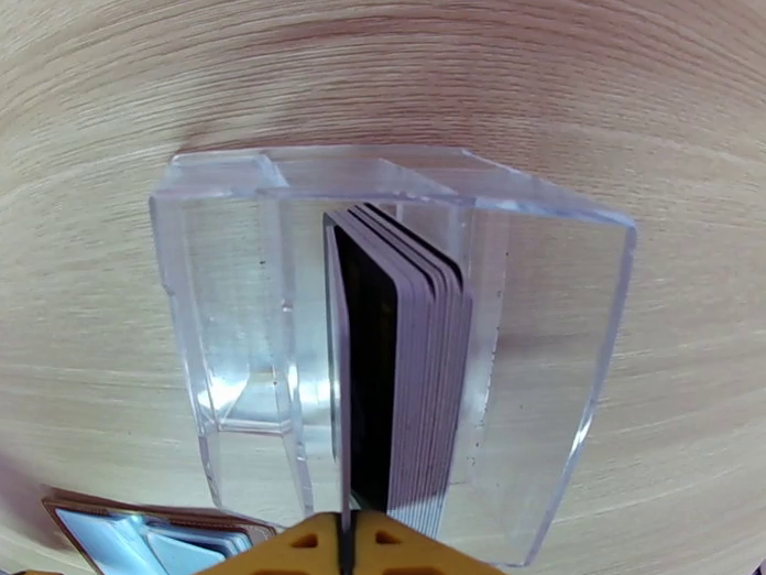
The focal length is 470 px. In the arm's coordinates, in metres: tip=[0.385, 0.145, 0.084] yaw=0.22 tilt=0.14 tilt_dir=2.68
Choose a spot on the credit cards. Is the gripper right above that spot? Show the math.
Credit cards: pixel (403, 373)
Where the gripper would land: (354, 494)
Error right in the image ≈ 0.009 m
Error up in the image ≈ 0.034 m
Image right, in the arm's axes = (cos(yaw), sin(yaw)) = (cos(0.22), sin(0.22)) = (0.976, 0.218)
Image up, in the arm's axes = (-sin(yaw), cos(yaw)) = (-0.218, 0.976)
Move = error right · image right + error up · image up = 0.009 · (0.976, 0.218) + 0.034 · (-0.218, 0.976) = (0.001, 0.035) m
New position = tip + move = (0.385, 0.145) + (0.001, 0.035) = (0.386, 0.180) m
Length of the move = √(0.001² + 0.035²) = 0.035 m
Lined up (within 0.02 m)? 0.035 ≥ 0.02, so no
